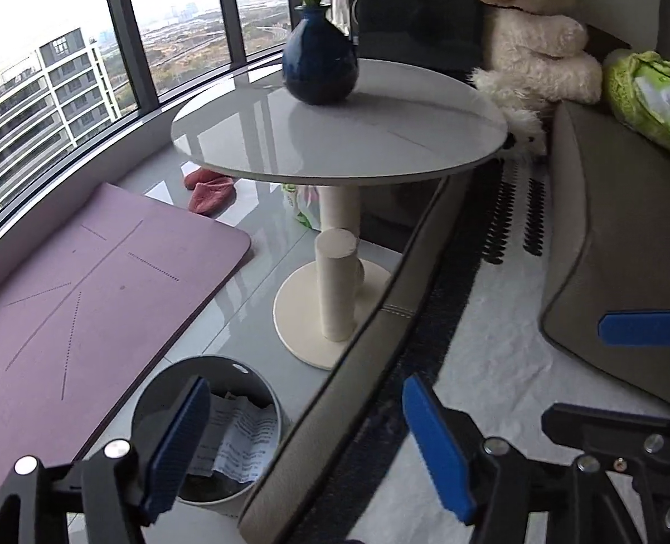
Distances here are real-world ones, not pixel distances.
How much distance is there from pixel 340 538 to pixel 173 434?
201mm

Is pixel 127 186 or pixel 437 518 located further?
pixel 127 186

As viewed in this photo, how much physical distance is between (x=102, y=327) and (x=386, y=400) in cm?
90.9

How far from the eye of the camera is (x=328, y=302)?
688 millimetres

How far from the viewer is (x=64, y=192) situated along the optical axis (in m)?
1.158

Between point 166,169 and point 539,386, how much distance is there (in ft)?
5.364

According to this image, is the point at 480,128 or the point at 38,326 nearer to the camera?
the point at 480,128

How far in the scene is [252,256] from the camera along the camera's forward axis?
1.000m

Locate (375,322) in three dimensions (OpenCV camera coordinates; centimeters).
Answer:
(4.1, 5.0, 33.8)

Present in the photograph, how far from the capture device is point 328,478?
0.227 metres

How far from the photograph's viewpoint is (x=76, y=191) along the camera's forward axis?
1218 mm

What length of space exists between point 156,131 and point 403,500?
6.164ft

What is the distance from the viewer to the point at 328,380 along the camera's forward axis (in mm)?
300

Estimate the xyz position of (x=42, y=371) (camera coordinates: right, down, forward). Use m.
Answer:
(-0.866, 0.284, 0.708)

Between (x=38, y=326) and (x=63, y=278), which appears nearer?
(x=38, y=326)

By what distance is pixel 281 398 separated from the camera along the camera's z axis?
709 mm

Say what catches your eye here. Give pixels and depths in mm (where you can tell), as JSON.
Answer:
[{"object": "printed white paper sheet", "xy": [243, 434], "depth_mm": 509}, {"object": "blue vase", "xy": [320, 61], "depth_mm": 374}, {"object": "plush toy", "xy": [533, 44], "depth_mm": 420}, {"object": "grey cushion", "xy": [639, 245]}, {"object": "grey round trash bin", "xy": [151, 406]}, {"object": "round grey table", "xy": [416, 122], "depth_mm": 387}]

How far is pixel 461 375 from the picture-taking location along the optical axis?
276 millimetres
